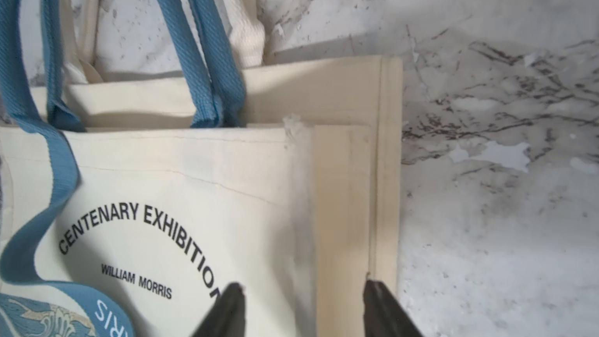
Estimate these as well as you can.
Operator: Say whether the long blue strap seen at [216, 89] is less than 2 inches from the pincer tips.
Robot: no
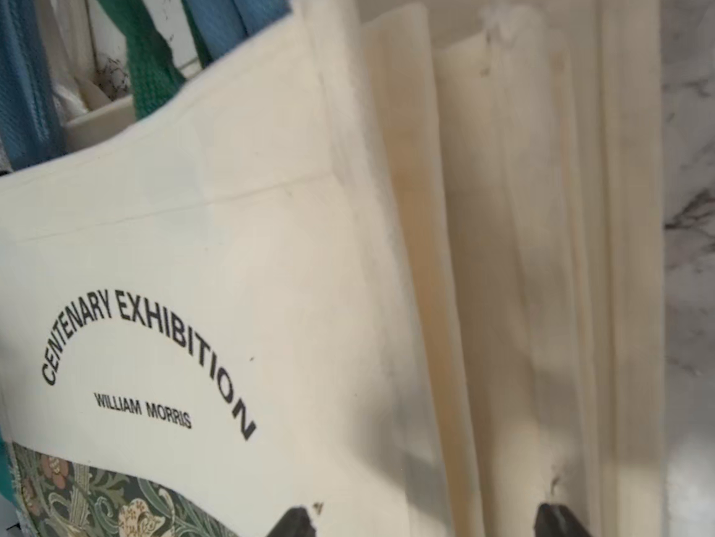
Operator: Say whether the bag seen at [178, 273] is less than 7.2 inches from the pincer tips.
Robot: yes
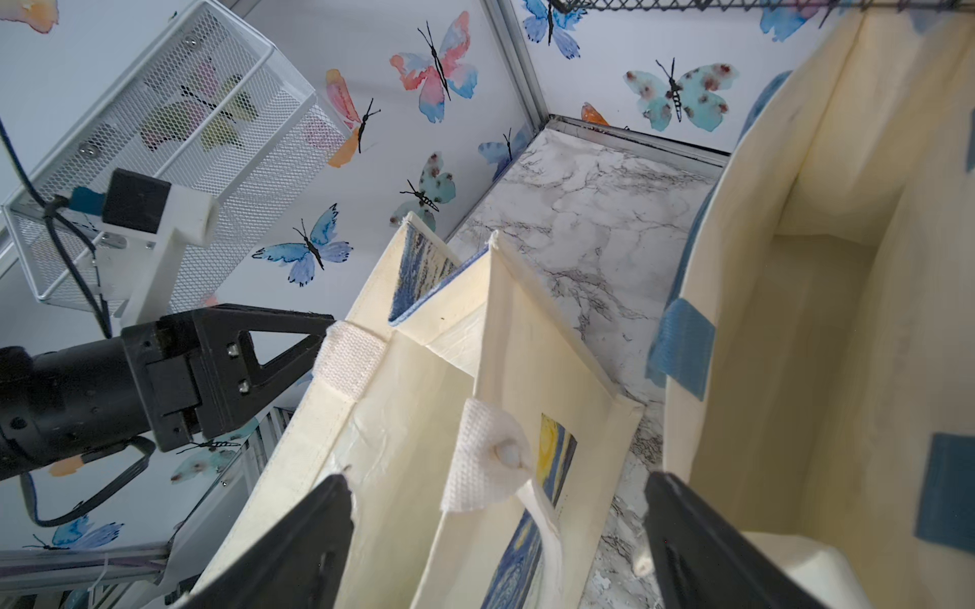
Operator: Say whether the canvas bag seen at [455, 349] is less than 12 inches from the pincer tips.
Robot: yes
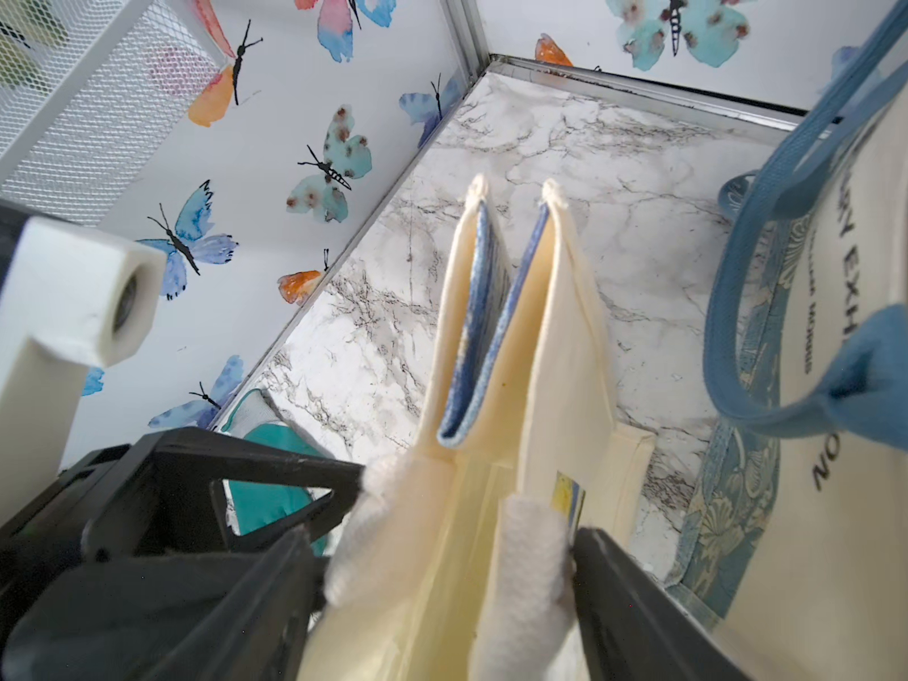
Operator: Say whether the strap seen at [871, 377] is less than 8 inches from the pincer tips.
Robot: yes
